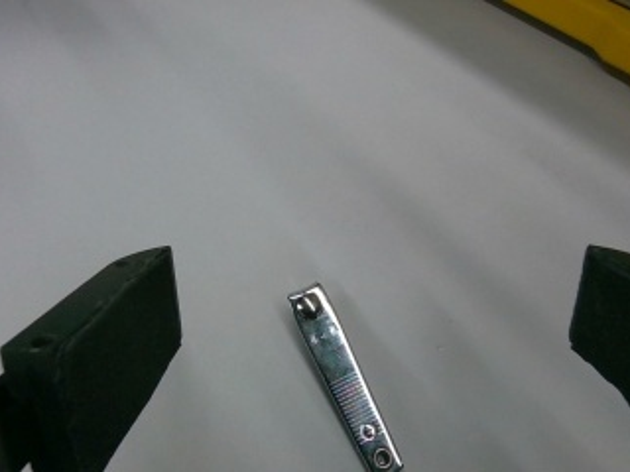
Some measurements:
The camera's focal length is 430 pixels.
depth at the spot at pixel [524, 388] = 12.1 centimetres
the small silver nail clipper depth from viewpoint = 12.3 centimetres
